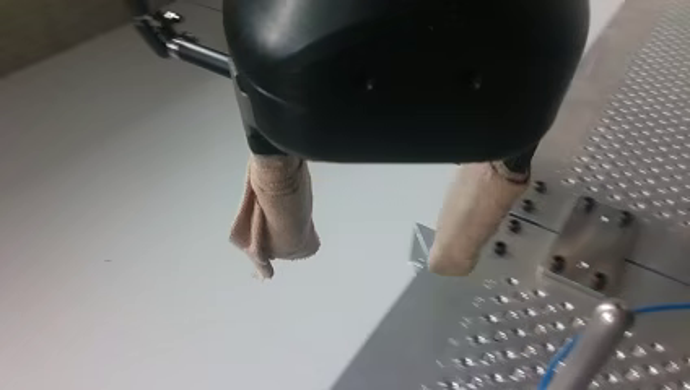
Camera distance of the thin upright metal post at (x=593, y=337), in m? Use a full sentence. As far as I can tell, the thin upright metal post at (x=593, y=337) is 0.167 metres from the camera.
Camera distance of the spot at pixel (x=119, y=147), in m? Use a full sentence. As far as I can tell, the spot at pixel (x=119, y=147) is 1.475 metres from the camera.
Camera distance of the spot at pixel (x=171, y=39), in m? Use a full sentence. As far as I can tell, the spot at pixel (x=171, y=39) is 0.730 metres from the camera.
